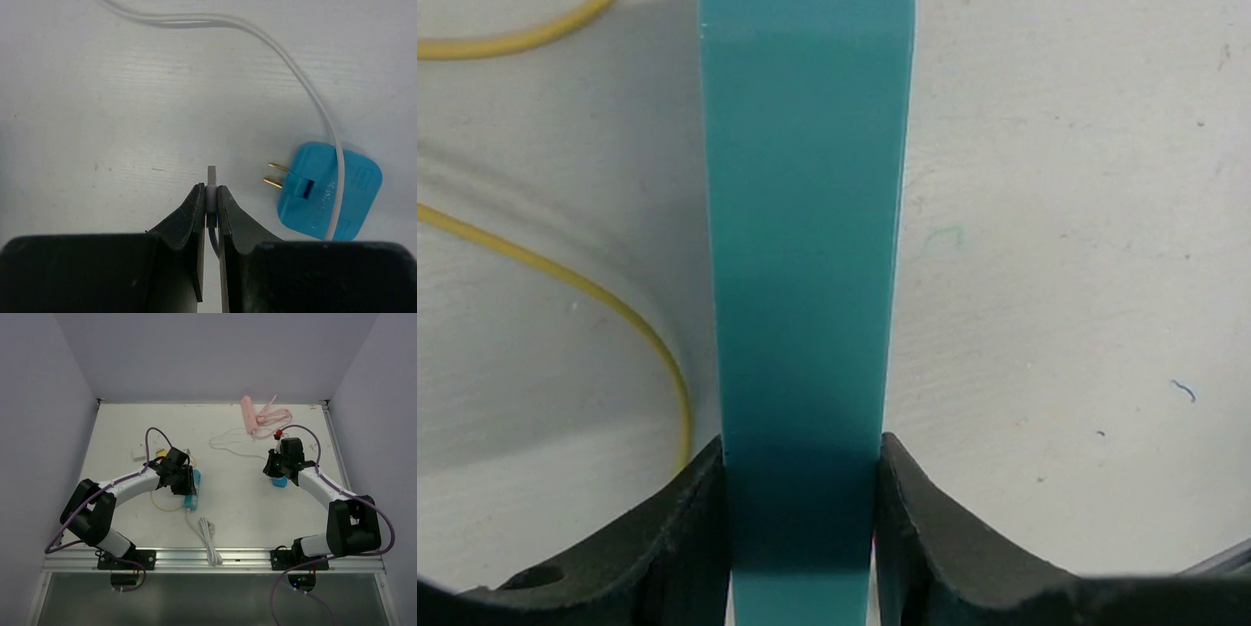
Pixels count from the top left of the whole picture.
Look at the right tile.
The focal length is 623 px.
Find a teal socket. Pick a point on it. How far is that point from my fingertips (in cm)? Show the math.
Where the fingertips would meet: at (808, 439), depth ≈ 14.8 cm
Teal socket: at (805, 188), depth ≈ 10.0 cm
Forward = object depth - fingertip depth = 10.0 - 14.8 = -4.8 cm
Right of the fingertips ≈ 0.2 cm
Down from the fingertips ≈ -4.8 cm
Straight-line distance = √(forward² + right² + down²) = √((-4.8)² + 0.2² + (-4.8)²) = 6.8 cm
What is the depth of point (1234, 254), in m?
0.24
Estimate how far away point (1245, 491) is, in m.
0.33
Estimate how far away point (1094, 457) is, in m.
0.26
